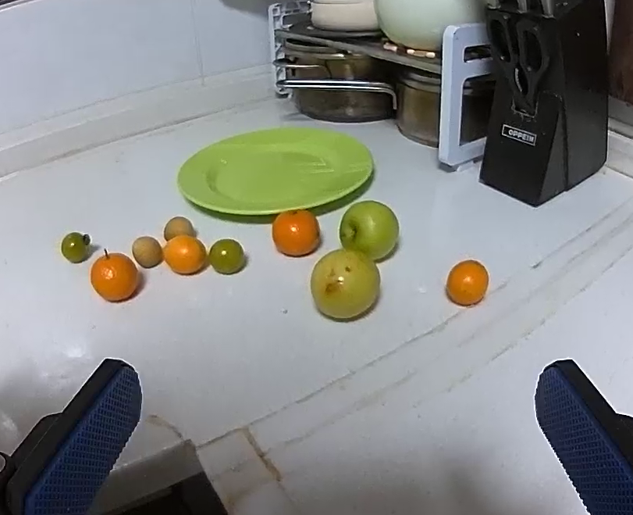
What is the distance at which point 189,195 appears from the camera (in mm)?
479

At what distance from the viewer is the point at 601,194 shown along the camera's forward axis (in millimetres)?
479

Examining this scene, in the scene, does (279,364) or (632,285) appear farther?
(632,285)

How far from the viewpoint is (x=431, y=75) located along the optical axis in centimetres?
54.6

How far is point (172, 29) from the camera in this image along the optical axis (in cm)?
66.9

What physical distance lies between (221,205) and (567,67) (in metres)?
0.359

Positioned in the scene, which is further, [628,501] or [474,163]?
[474,163]

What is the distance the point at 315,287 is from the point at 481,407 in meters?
0.138

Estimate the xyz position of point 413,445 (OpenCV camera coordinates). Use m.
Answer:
(0.054, 0.108, 0.257)

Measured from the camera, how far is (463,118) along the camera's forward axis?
0.499 metres

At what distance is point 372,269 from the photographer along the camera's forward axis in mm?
333

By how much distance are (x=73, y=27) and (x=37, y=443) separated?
700mm

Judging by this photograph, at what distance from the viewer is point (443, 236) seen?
43.1 centimetres

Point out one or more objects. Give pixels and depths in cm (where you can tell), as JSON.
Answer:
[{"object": "white table", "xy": [255, 353], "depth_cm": 32.6}, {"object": "rack", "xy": [372, 56]}, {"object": "knife block", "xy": [544, 119], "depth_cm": 42.2}]

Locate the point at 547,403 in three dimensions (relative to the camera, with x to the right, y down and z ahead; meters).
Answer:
(0.052, 0.034, 0.098)

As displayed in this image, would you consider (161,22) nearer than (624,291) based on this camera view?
No

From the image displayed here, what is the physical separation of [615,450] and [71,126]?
0.751 m

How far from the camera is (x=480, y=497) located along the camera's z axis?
22.4 cm
